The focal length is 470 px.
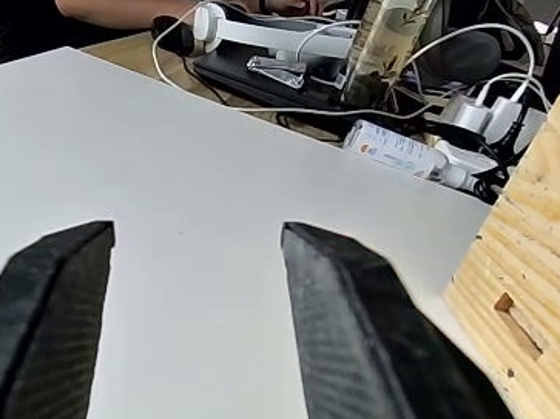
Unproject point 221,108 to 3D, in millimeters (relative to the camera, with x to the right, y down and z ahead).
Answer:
(-69, -118, 545)

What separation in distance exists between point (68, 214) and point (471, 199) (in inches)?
16.91

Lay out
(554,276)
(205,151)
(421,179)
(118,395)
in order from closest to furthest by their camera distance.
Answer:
(118,395) → (554,276) → (205,151) → (421,179)

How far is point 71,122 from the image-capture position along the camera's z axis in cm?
37.7

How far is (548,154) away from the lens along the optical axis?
28.5 cm

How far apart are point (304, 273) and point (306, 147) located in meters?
0.45

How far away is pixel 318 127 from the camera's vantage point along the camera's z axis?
613mm

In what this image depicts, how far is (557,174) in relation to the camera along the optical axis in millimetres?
276

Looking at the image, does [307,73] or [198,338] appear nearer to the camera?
[198,338]

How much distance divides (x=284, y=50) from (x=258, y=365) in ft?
1.79

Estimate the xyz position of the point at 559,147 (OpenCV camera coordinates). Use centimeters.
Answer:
(14.6, -3.3, 27.9)

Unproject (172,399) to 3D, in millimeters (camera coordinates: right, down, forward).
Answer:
(-43, 77, 182)

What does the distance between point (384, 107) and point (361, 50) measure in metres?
0.09

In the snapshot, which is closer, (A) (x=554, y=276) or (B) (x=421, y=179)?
(A) (x=554, y=276)

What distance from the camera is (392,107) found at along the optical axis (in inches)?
28.00

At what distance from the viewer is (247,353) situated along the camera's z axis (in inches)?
8.63

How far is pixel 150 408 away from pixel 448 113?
0.60m

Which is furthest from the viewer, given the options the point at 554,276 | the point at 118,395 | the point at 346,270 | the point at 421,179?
the point at 421,179

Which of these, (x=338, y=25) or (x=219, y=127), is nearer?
(x=219, y=127)

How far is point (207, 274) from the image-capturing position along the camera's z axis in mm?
262

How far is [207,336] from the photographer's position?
0.22m

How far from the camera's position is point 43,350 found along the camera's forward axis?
56 mm

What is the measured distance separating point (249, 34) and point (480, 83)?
1.036 ft
